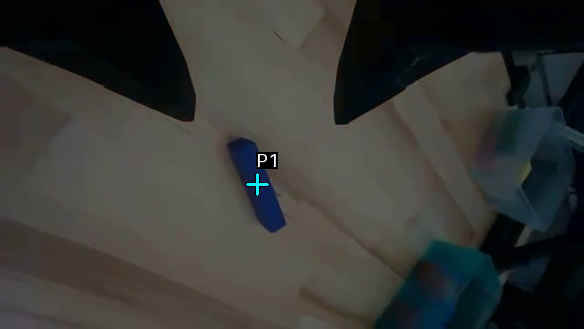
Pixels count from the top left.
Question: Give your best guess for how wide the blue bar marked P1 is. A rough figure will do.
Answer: The real-world width of the blue bar marked P1 is close to 0.02 m.

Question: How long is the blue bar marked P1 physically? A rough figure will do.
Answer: The real-world length of the blue bar marked P1 comes to approximately 0.08 m.

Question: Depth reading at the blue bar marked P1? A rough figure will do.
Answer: The photo places the blue bar marked P1 at a depth of 0.22 m.

